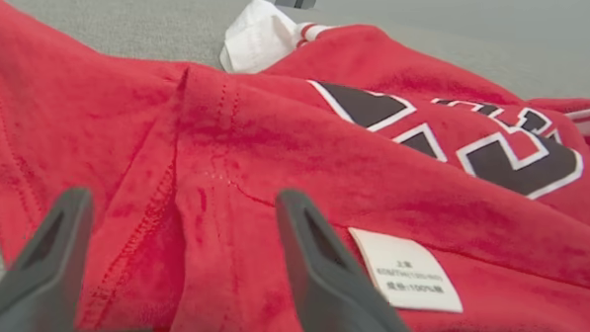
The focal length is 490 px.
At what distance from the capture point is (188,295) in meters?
0.122

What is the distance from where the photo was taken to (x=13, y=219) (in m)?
0.150

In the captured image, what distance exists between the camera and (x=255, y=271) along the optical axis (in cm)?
13.7

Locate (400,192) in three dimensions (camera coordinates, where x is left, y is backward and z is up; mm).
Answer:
(-35, -174, -9)

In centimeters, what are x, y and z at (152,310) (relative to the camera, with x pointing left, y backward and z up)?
(4.0, -13.3, -4.1)

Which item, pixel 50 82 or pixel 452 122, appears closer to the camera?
pixel 50 82

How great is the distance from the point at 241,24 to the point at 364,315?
0.206 m

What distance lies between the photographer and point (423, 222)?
17.9 cm

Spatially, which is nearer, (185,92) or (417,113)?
(185,92)

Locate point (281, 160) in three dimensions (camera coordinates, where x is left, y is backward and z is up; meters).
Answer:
(0.005, -0.167, 0.002)

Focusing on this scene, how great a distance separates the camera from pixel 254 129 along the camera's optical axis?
0.164 m

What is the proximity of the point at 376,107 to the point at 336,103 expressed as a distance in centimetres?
1.6

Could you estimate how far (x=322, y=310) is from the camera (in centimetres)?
8.0

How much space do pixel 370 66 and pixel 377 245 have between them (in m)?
0.099

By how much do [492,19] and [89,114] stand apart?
759 mm

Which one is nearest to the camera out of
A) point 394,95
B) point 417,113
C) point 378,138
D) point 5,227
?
point 5,227

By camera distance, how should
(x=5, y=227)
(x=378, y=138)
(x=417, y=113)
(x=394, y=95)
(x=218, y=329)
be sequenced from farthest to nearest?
(x=394, y=95), (x=417, y=113), (x=378, y=138), (x=5, y=227), (x=218, y=329)

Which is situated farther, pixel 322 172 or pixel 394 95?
pixel 394 95

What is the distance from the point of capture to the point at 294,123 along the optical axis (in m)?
0.167

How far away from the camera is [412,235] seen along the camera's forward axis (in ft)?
0.585

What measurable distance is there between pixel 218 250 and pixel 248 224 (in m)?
0.019

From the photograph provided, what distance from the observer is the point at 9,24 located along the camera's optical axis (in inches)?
7.00
